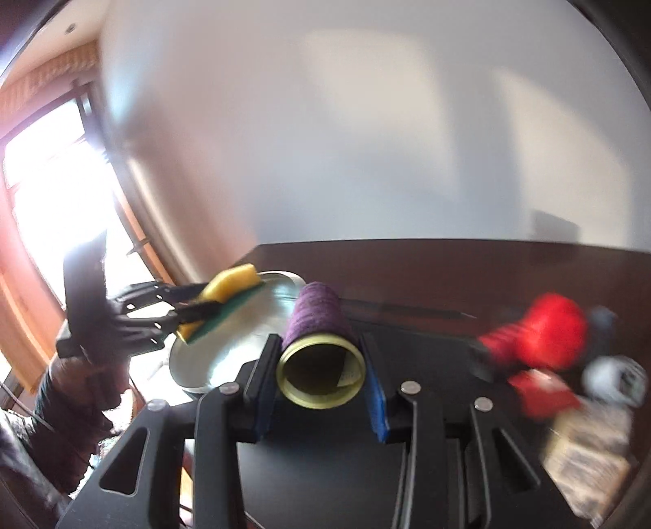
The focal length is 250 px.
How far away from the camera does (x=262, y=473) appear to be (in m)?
0.19

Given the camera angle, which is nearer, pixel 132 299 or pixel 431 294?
pixel 132 299

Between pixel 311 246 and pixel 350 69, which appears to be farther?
pixel 311 246

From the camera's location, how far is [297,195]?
0.59m

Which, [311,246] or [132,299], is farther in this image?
[311,246]

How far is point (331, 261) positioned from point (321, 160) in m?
0.22

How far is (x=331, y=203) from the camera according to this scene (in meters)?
0.55

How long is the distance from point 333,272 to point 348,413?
294 millimetres

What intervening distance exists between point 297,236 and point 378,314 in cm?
41.5

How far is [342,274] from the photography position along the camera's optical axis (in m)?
0.46

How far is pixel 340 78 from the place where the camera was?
35.2 cm

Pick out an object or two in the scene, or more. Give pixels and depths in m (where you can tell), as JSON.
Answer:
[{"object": "sponge", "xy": [232, 285]}, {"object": "black mat", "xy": [427, 358], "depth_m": 0.245}, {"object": "purple thread spool", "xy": [320, 322]}, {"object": "bright window", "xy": [49, 183]}]

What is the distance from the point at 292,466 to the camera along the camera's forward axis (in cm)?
18.8

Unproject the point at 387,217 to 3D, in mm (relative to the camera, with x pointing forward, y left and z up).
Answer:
(499, -142, 124)

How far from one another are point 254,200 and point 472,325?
2.098ft

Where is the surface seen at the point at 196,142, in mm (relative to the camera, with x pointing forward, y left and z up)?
(660, 409, 444)

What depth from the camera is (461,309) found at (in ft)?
0.92

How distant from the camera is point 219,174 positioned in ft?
2.29
